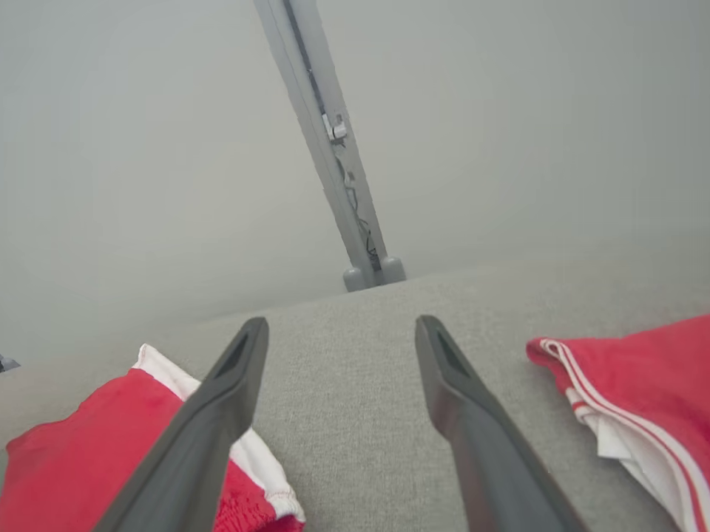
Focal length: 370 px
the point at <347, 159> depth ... 0.61 meters
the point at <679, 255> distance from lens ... 0.30 meters
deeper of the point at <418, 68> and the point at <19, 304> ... the point at <19, 304>
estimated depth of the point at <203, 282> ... 0.73 meters
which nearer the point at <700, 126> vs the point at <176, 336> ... the point at <176, 336>
